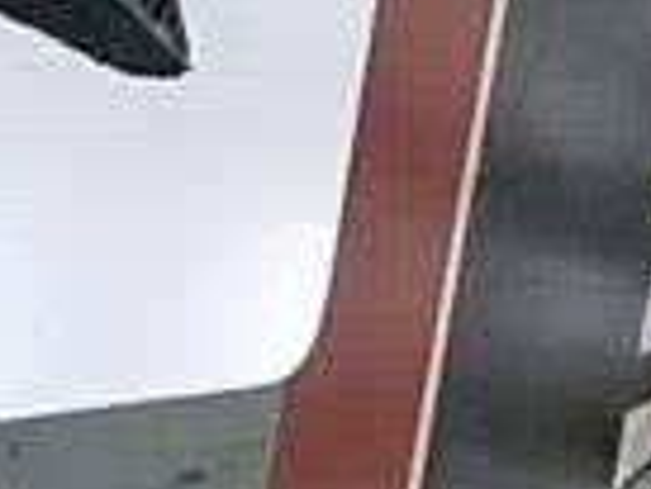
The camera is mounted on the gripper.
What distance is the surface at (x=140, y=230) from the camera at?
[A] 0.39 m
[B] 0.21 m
A
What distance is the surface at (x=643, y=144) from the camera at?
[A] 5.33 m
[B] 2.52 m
A
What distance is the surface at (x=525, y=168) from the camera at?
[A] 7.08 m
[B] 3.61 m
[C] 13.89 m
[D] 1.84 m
B
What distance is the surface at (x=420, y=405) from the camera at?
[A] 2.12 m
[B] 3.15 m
B
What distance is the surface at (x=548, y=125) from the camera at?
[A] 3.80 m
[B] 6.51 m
A
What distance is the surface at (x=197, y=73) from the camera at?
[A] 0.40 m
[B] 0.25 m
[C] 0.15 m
A
